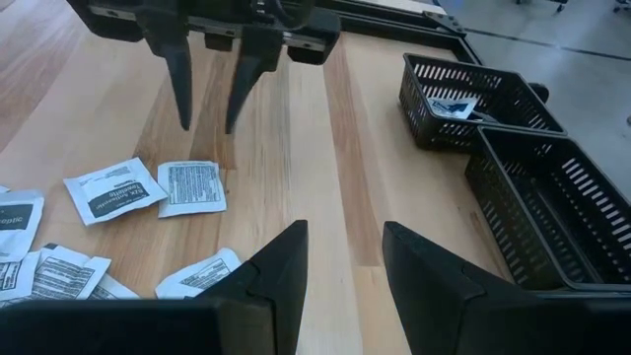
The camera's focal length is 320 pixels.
How far is the thin white packet at x=21, y=202 beyond where the jaws currently end, along the gripper axis?
A: 207mm B: 44mm C: 96mm D: 447mm
C

How far is the basket at x=437, y=78 beyond where the jaws currently end, along the gripper axis?
A: 196mm B: 303mm
B

Report the horizontal and vertical correction that brings the gripper in line with the basket at x=437, y=78.
A: right: 135mm and up: 35mm B: left: 135mm and up: 35mm C: left: 135mm and down: 35mm D: right: 135mm and down: 35mm
A

How should I move, left or right, to get my gripper in line with the thin white packet at x=21, y=202?
A: left B: right
A

